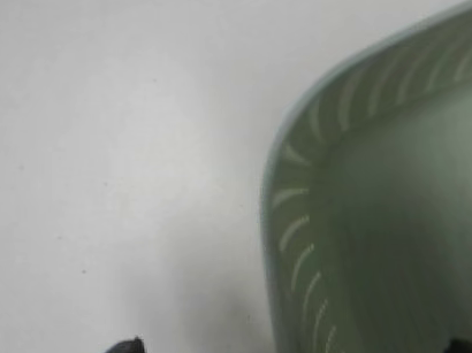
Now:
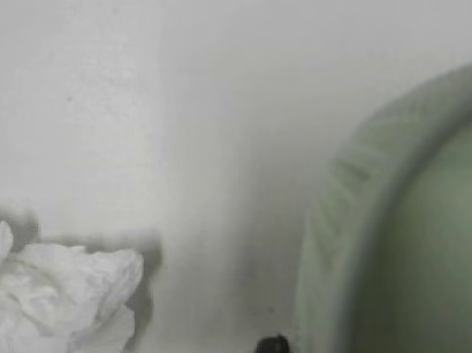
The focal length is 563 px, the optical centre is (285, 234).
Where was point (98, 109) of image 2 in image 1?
[109, 275]
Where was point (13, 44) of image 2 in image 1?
[21, 238]
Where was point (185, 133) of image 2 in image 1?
[193, 275]
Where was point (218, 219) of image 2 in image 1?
[243, 346]
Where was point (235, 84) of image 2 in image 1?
[228, 218]
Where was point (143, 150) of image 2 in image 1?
[158, 300]
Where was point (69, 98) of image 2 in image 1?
[81, 272]
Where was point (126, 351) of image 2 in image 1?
out of view
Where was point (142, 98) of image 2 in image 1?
[146, 254]
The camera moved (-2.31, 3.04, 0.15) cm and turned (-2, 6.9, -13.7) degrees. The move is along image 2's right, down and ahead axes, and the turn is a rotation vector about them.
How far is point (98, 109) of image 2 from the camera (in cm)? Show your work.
In image 1: (109, 275)
Lens distortion: small
With the camera's turn undone = (109, 275) rotated by (2, -6.9, 13.7) degrees = (29, 204)
Parallax in y = 204 − 109 = 95 px
Pixels from centre = 204 − 234 = -30 px
Depth = (focal length × move down − pixels from centre × move ahead) / parallax = (563 × 3.04 − (-30) × 0.15) / 95 = (1711.52 − (-4.5)) / 95 = 1716.02 / 95 = 18.1 cm
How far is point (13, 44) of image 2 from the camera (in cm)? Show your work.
In image 1: (21, 238)
Lens distortion: small
With the camera's turn undone = (21, 238) rotated by (2, -6.9, 13.7) degrees = (-58, 143)
Parallax in y = 143 − 44 = 99 px
Pixels from centre = 143 − 234 = -91 px
Depth = (focal length × move down − pixels from centre × move ahead) / parallax = (563 × 3.04 − (-91) × 0.15) / 99 = (1711.52 − (-13.65)) / 99 = 1725.17 / 99 = 17.4 cm
